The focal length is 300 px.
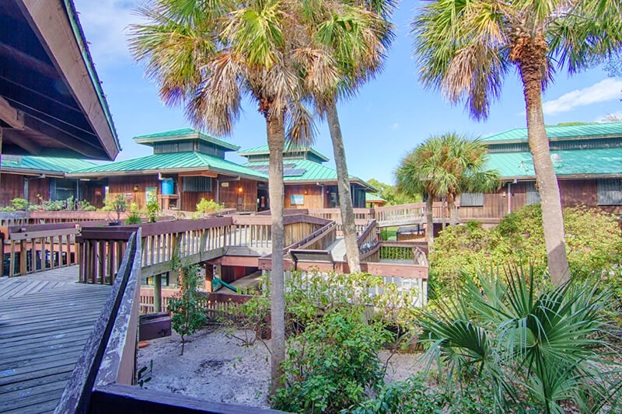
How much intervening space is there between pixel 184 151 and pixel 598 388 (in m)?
23.0

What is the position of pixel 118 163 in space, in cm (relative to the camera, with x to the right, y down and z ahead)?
(-1325, -300, 2095)

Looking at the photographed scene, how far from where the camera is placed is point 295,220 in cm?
1206

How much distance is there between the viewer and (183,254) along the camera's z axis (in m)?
8.28

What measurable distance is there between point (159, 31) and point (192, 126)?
1.73 metres

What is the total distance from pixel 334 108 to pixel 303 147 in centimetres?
252

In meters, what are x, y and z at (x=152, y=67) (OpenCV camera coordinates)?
(-2.89, -2.56, 5.56)

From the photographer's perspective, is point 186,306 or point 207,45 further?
point 186,306

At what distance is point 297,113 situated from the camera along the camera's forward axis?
20.0 feet

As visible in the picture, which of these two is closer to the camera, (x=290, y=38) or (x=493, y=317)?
(x=493, y=317)

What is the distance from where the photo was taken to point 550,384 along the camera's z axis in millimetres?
2764

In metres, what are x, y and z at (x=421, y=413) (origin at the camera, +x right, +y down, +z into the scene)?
(1.12, 2.11, 3.11)

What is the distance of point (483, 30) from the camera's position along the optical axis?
6484 mm

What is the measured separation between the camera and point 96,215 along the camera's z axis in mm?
13578

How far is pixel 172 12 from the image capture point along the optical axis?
5.12 metres

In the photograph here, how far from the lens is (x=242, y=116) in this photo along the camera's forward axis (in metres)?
5.83

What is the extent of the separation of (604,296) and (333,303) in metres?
4.01

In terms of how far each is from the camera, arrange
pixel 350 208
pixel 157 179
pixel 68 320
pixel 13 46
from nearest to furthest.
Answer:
1. pixel 13 46
2. pixel 68 320
3. pixel 350 208
4. pixel 157 179

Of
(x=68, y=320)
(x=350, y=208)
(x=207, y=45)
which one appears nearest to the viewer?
(x=68, y=320)

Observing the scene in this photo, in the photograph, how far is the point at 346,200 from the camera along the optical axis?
28.5 feet

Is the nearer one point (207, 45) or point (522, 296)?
point (522, 296)

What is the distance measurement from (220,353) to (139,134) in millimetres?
20757

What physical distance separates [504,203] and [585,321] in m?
18.9
